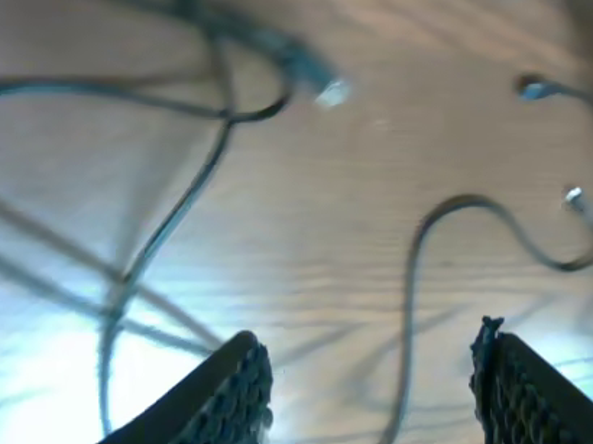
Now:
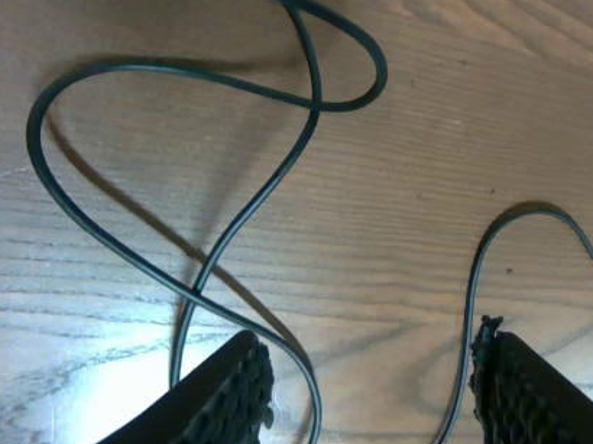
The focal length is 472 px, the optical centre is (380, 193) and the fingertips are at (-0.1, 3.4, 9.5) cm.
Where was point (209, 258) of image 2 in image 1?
[132, 279]
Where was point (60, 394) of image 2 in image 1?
out of view
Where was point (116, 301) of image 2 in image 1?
[30, 335]
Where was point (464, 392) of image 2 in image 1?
[413, 387]
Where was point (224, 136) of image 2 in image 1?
[138, 154]
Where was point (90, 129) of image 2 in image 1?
out of view
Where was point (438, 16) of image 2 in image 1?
[354, 18]
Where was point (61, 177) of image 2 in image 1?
out of view
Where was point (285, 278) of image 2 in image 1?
[216, 292]
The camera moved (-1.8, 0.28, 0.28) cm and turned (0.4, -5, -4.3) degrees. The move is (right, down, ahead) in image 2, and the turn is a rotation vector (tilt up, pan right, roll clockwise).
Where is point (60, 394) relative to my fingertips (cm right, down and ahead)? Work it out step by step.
Match in image 1: out of view, so can't triangulate
Estimated depth ~ 21.2 cm
Right of the camera ~ -14.6 cm
Down from the camera ~ 9.2 cm
Offset = (right, down, depth) - fingertips = (-14.6, 9.2, 21.2) - (-0.1, 3.4, 9.5) = (-14.5, 5.8, 11.7) cm
If I closed now, would that point be between the fingertips? no
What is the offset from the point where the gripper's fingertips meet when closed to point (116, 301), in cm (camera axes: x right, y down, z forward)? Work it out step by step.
Match in image 1: (30, 335)
Lens distortion: small
Corrected for the turn = (30, 335) rotated by (-0.4, 5, 4.3) degrees = (81, 307)
Disparity in x = 81 - 116 = -35 px
Pixels from centre = 81 - 380 = -299 px
Depth = (focal length * move right - pixels from centre * move ahead) / disparity = (472 * (-1.8) - (-299) * 0.28) / (-35) = (-849.6 - (-83.72)) / (-35) = -765.88 / (-35) = 21.9 cm
Right of the camera ~ -12.4 cm
Down from the camera ~ 5.1 cm
Offset = (right, down, depth) - fingertips = (-12.4, 5.1, 21.9) - (-0.1, 3.4, 9.5) = (-12.3, 1.7, 12.4) cm
If I closed now, would that point be between the fingertips? no
